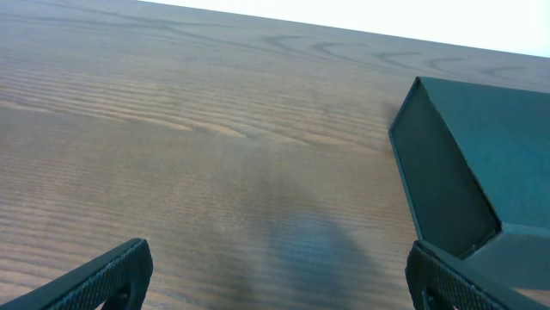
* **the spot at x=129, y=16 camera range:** 20 in
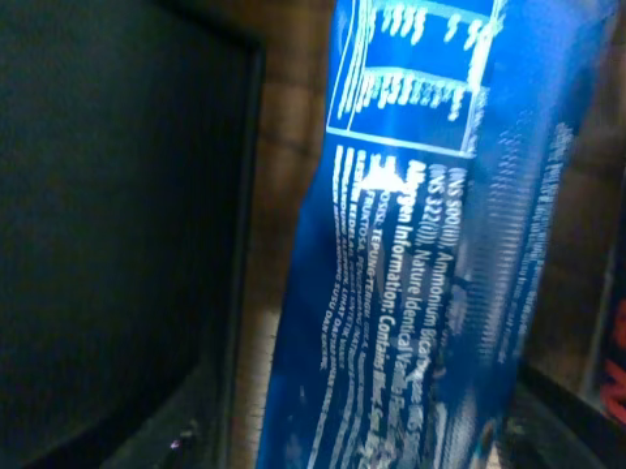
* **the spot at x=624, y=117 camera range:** 3 in
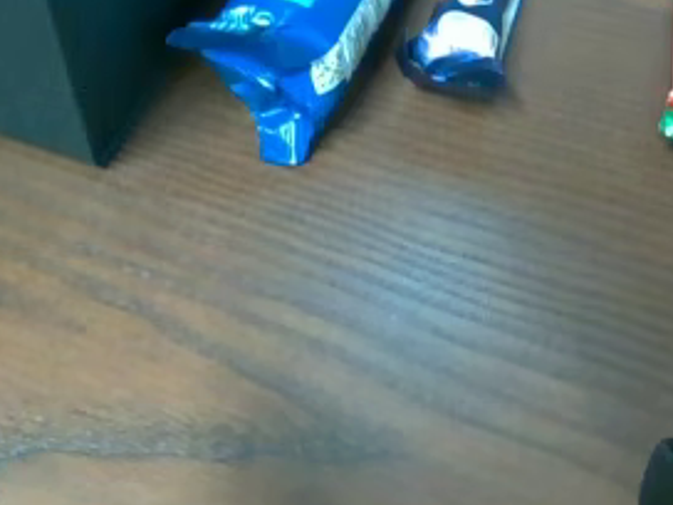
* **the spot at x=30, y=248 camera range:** 9 in
